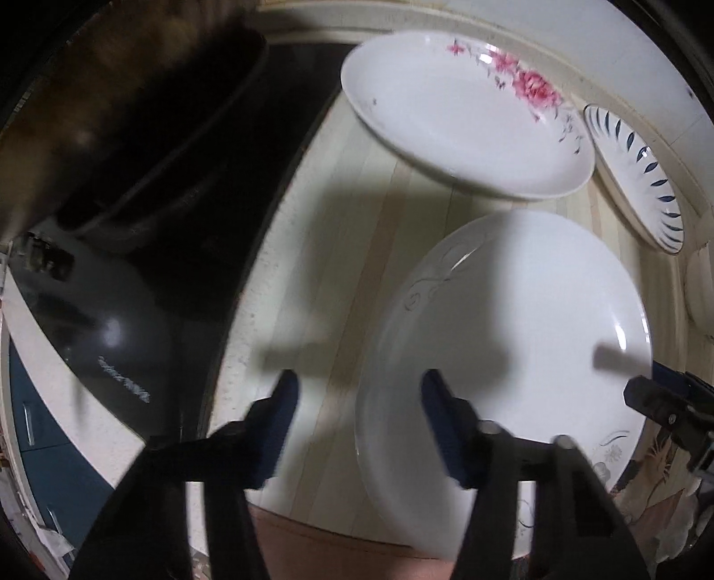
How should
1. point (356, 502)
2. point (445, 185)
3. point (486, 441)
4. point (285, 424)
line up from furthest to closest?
point (445, 185) > point (356, 502) > point (285, 424) > point (486, 441)

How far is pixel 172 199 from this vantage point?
0.562 ft

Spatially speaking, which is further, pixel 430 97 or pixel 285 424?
pixel 430 97

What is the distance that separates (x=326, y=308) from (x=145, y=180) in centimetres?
16.4

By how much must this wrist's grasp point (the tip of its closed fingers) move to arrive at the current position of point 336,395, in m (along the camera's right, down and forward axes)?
(-0.013, 0.022, 0.025)

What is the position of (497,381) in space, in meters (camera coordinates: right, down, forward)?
(0.090, 0.053, 0.156)

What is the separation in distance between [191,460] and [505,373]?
17.5 centimetres

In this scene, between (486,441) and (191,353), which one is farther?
(191,353)

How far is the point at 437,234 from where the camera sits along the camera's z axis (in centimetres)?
17.0

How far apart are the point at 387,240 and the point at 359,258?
22mm

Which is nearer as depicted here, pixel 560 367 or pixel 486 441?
pixel 486 441

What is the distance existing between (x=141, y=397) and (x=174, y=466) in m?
0.157

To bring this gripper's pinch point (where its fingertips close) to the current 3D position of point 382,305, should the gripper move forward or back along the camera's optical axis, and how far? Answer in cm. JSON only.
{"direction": "forward", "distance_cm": 3.2}

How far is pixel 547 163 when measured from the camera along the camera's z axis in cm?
18.2

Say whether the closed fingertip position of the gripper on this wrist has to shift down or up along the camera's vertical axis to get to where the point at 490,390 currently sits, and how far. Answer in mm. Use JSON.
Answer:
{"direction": "down", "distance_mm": 23}

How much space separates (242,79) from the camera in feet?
0.459

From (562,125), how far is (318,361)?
0.327m

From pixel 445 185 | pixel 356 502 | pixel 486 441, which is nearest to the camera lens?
pixel 486 441

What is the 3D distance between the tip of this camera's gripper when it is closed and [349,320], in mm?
39

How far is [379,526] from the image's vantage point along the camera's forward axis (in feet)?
0.451

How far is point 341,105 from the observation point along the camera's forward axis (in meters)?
0.195

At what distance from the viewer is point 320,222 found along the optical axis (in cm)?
17.4

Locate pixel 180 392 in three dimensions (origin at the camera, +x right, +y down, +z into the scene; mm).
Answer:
(-123, 64, 153)

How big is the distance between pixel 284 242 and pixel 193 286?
0.239 ft

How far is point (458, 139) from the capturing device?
0.187m

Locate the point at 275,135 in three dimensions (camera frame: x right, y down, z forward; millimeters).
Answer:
(-68, -134, 187)

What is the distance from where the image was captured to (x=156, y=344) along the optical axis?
15.9 cm
